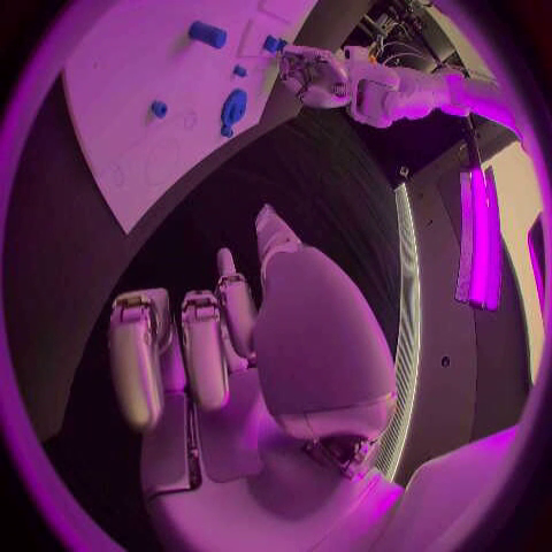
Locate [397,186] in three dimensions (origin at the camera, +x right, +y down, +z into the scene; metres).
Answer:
(2.170, -1.238, 1.996)

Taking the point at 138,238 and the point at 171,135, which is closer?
the point at 171,135

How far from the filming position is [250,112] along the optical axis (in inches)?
11.03

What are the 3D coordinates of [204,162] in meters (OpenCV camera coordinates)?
(-0.152, -0.204, 0.295)

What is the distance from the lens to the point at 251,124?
1.086 ft

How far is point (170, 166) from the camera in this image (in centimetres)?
19.0

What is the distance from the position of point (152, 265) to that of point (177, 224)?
9.0 cm

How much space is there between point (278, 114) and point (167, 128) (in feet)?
1.532

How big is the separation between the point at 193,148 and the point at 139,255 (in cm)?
19.4

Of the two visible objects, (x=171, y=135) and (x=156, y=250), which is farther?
(x=156, y=250)

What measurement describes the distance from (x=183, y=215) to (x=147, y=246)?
98 millimetres

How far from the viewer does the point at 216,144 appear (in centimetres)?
26.7

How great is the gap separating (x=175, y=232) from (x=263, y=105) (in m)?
0.334

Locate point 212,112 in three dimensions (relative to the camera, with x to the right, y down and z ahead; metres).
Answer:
(-0.098, -0.215, 0.189)

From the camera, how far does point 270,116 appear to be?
1.337 ft

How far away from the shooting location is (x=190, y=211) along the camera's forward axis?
0.321 m

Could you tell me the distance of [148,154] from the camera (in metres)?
0.137

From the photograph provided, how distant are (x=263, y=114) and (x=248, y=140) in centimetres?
8.2

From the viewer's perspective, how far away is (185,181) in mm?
273

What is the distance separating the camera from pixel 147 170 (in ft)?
0.496
